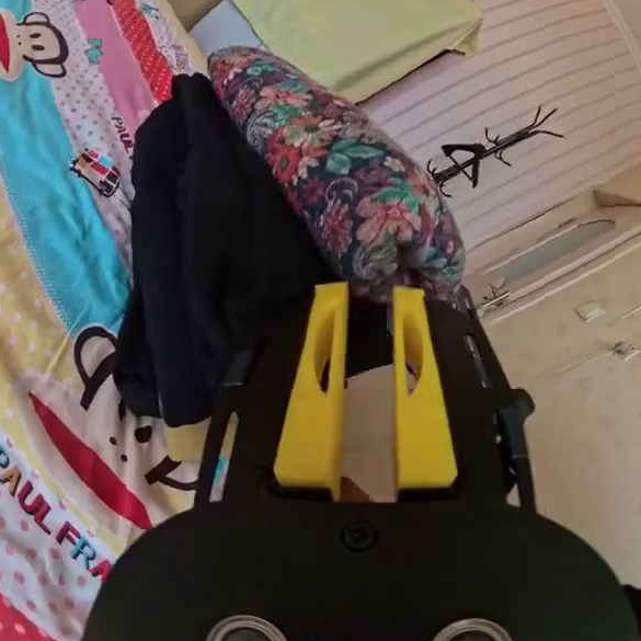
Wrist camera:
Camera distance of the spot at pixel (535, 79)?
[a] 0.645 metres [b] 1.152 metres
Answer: [b]
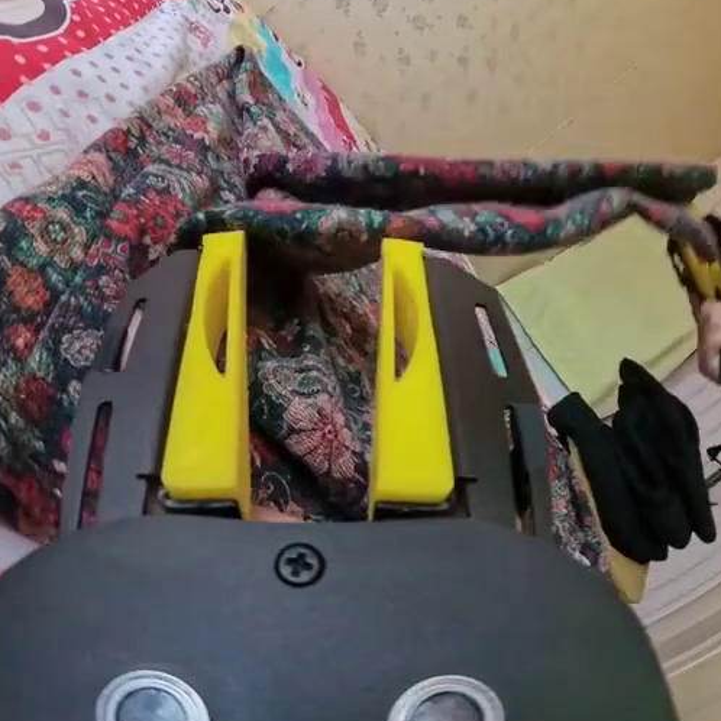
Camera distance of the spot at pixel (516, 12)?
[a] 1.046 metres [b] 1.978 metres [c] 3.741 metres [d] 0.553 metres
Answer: [a]
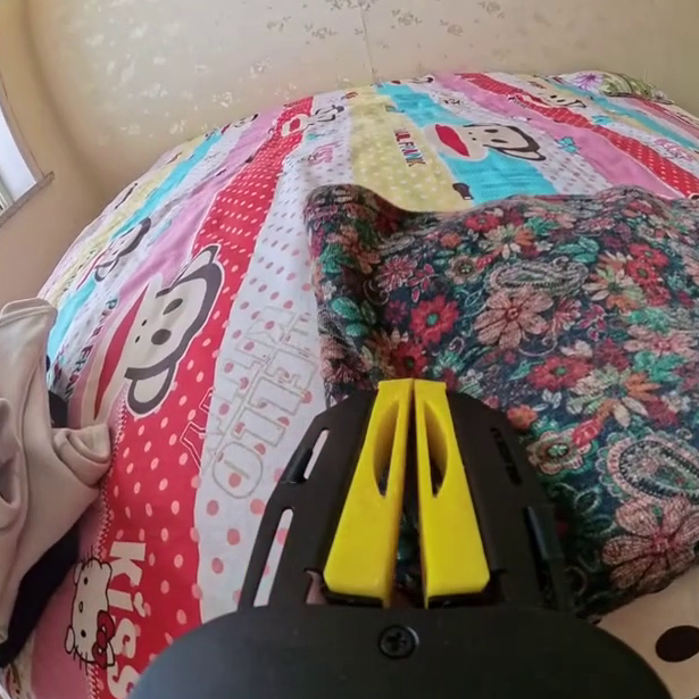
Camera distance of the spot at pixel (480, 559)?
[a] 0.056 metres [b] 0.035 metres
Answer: [a]
